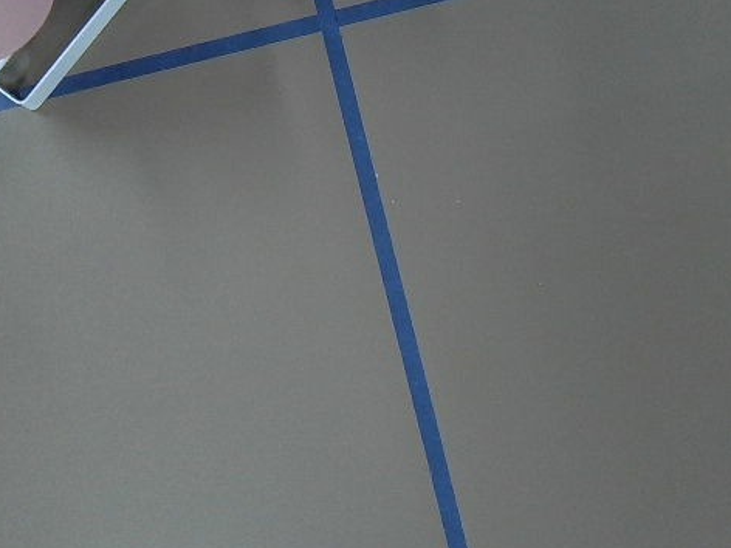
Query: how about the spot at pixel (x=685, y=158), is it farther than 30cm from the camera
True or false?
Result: true
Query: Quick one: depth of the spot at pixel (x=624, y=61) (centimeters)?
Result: 39.1cm
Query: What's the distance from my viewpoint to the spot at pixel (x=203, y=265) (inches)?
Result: 15.6in
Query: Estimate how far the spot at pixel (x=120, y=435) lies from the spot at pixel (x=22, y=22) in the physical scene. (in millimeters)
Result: 216mm
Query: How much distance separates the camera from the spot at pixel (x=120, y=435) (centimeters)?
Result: 39.7cm
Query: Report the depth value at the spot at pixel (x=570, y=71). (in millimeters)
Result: 392mm
